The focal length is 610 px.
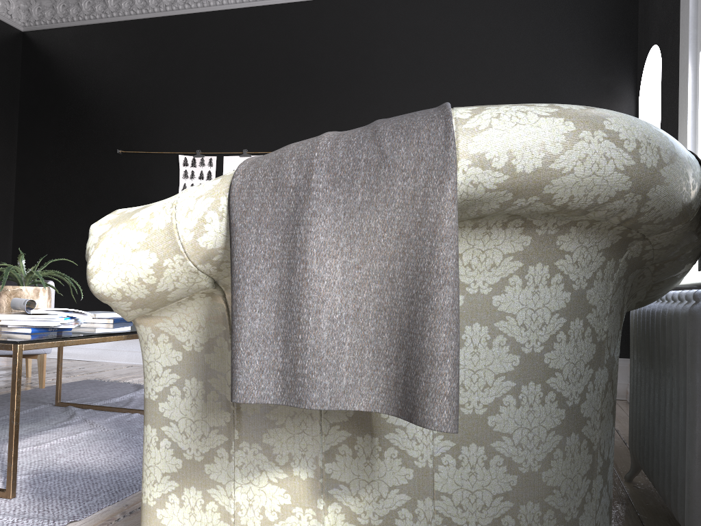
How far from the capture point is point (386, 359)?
40.0 inches

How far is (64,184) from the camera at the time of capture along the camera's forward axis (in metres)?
6.42

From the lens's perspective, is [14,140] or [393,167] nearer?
[393,167]

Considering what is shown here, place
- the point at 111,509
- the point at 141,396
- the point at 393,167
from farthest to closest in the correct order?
1. the point at 141,396
2. the point at 111,509
3. the point at 393,167

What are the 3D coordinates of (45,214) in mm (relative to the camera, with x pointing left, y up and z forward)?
(3251, 651, 6470)

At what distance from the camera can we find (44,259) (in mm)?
6450

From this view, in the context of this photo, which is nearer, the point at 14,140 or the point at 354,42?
the point at 354,42

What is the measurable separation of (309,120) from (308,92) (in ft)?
0.89

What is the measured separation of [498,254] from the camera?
1.17 metres

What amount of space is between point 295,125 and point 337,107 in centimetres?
44

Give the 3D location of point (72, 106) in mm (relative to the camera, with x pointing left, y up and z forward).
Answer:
(2938, 1784, 6423)

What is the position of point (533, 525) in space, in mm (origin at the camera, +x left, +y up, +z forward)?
(-364, -498, 1207)

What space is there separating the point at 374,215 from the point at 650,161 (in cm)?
50

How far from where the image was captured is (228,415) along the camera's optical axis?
4.25ft

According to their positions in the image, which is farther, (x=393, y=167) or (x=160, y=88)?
(x=160, y=88)

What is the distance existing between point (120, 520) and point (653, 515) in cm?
188

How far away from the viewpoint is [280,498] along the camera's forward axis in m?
1.26

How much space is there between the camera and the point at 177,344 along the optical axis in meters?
1.32

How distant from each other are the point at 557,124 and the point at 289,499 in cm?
89

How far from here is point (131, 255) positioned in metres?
1.14

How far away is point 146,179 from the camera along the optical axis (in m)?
6.14

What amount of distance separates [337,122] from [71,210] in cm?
301

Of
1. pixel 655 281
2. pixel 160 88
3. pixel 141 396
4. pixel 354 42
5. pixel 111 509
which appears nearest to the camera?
pixel 655 281
